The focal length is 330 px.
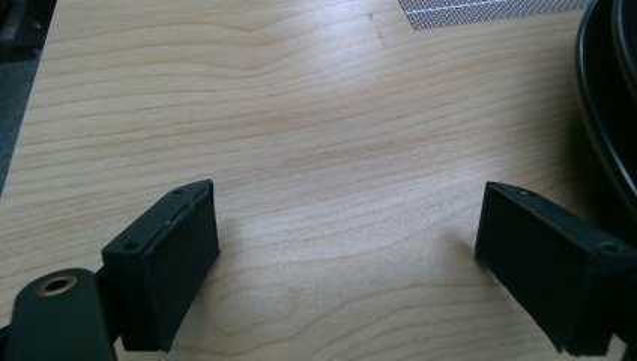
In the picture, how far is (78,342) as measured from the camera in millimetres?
47

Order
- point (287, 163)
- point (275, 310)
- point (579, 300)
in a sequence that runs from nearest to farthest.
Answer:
point (579, 300)
point (275, 310)
point (287, 163)

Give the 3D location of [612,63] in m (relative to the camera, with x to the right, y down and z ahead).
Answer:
(0.091, -0.036, 0.101)

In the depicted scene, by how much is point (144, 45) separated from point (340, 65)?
0.291 feet

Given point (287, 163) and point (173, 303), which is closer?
point (173, 303)

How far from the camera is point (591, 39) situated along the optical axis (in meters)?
0.107

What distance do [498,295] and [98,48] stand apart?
0.608ft

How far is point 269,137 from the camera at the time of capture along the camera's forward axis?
123 mm

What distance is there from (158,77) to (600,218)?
0.571 feet

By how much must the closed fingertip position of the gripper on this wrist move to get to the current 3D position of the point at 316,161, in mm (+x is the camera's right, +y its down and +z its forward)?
(-10, -14, 5)

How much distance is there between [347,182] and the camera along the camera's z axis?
0.114 meters

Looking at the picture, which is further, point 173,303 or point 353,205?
point 353,205

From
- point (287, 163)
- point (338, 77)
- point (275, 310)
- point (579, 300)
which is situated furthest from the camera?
point (338, 77)

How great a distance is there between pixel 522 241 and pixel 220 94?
0.381ft

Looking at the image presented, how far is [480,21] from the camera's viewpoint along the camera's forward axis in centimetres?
15.7

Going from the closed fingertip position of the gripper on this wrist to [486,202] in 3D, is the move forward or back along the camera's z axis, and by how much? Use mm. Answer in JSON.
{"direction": "back", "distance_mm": 28}

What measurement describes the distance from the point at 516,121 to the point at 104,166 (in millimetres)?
156

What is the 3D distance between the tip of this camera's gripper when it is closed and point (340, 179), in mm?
8

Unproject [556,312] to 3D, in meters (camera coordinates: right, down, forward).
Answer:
(0.048, 0.027, 0.065)

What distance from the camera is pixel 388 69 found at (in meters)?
0.141

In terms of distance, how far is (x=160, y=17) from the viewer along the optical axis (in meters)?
0.156

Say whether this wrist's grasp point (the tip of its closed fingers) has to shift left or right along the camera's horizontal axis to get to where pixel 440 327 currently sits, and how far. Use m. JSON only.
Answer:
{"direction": "right", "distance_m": 0.025}

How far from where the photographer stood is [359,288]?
0.097 m

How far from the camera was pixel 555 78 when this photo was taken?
139 millimetres

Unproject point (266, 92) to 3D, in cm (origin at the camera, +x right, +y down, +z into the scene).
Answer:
(-2.1, -3.6, 13.4)

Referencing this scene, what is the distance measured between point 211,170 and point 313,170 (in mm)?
36

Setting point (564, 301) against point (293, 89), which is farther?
point (293, 89)
